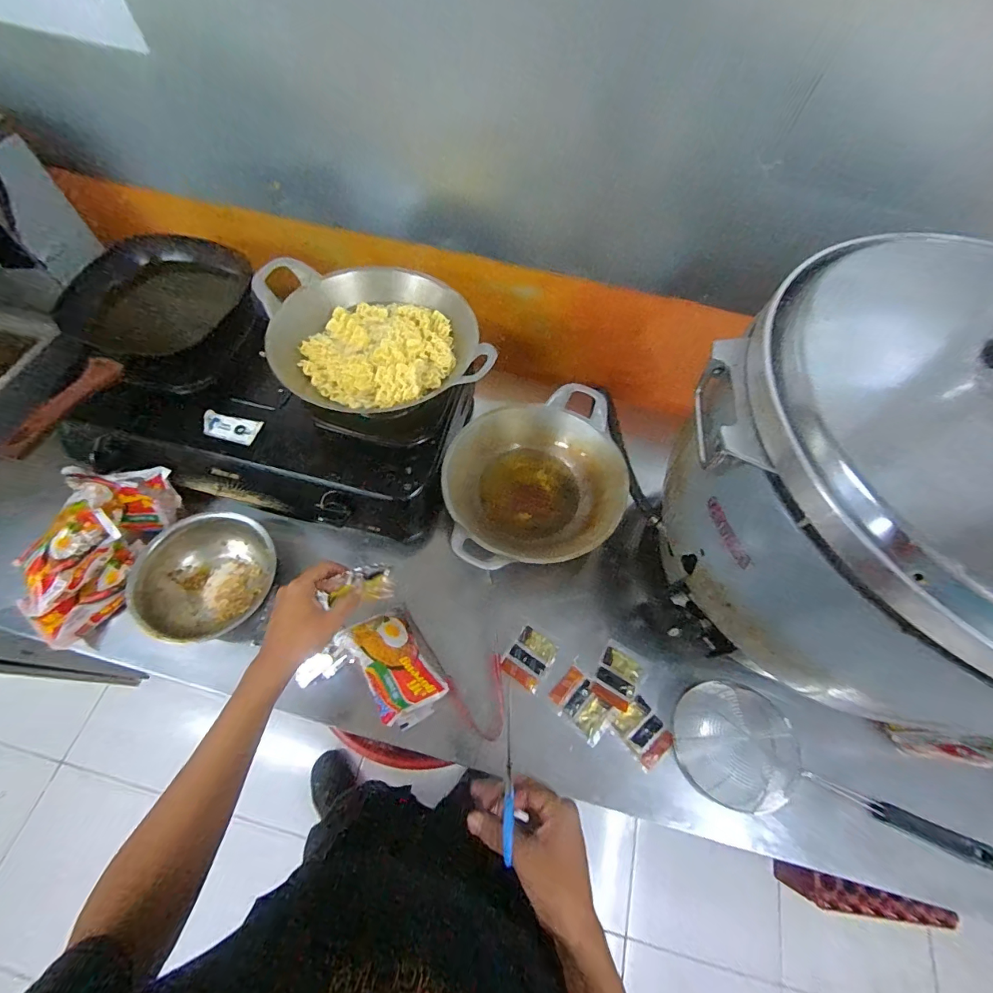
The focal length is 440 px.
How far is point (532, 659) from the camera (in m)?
0.631
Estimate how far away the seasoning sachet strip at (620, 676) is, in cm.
63.0
